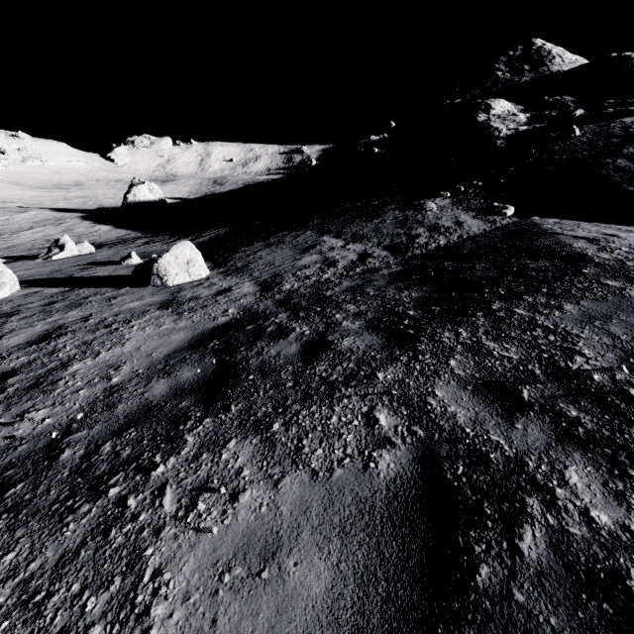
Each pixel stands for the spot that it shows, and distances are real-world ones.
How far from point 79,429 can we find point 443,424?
3324 mm

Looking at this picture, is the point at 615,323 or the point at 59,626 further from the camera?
the point at 615,323

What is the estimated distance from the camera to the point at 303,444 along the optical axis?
2404mm

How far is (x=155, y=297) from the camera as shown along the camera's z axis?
7.29m

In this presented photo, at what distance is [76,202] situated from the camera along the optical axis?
7181 cm

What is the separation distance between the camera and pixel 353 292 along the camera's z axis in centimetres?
598

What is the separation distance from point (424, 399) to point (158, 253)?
15.1 metres

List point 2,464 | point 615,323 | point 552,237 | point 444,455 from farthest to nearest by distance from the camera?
1. point 552,237
2. point 615,323
3. point 2,464
4. point 444,455

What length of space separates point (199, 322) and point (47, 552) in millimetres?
3888

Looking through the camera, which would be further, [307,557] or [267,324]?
[267,324]

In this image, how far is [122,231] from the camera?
2791 cm

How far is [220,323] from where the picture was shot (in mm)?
5414

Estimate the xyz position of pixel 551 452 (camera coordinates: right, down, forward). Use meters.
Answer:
(1.54, 0.89, 2.08)

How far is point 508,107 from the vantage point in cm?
2306

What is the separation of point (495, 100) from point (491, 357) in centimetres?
2841

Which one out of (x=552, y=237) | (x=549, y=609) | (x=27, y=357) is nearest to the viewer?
(x=549, y=609)

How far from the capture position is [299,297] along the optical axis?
242 inches

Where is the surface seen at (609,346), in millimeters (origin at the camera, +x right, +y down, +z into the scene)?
(2808, 280, 3041)

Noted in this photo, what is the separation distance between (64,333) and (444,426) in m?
6.20

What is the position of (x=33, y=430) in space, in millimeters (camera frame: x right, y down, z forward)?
(-2819, 1127, 3148)

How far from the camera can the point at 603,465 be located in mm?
1954

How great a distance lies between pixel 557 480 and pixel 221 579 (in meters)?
2.00

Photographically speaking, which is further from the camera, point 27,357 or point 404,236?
point 404,236
